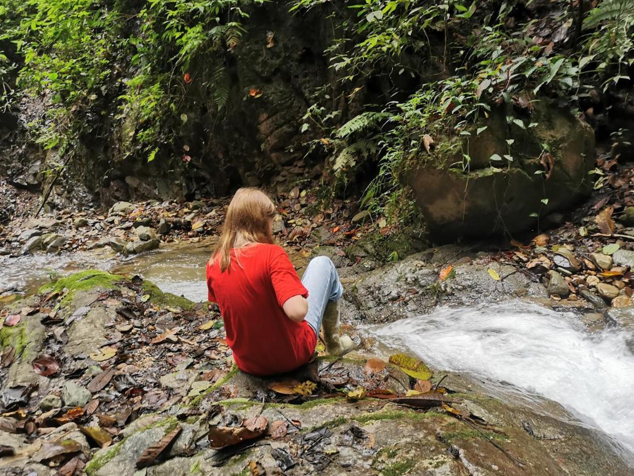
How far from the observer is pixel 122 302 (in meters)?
4.09

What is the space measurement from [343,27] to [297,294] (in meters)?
6.19

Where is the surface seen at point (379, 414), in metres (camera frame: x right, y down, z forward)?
(0.29, 0.81, 1.86)

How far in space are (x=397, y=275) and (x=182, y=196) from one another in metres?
7.06

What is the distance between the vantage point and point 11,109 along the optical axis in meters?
14.9

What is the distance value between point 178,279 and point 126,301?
2068mm

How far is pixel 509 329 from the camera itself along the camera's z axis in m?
3.54

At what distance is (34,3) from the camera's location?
35.6 feet

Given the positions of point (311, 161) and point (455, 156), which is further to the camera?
point (311, 161)

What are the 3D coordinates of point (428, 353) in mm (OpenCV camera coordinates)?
(956, 990, 3449)

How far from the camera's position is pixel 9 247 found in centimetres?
915

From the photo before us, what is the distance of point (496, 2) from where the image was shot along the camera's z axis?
17.7 ft

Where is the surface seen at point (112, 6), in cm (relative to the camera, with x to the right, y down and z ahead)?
(-549, -619, 1057)

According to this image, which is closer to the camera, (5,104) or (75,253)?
(75,253)

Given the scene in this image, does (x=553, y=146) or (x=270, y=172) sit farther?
(x=270, y=172)

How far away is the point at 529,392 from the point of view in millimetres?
2744

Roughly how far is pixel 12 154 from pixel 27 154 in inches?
29.2

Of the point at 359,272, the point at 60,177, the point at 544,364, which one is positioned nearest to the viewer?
the point at 544,364

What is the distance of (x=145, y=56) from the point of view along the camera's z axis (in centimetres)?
979

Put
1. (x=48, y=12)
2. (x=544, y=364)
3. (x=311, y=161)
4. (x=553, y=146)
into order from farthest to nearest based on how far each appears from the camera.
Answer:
(x=48, y=12) > (x=311, y=161) > (x=553, y=146) > (x=544, y=364)

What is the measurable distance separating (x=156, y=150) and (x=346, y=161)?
5571mm

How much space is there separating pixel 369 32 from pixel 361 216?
2981 mm

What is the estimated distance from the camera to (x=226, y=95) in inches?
325
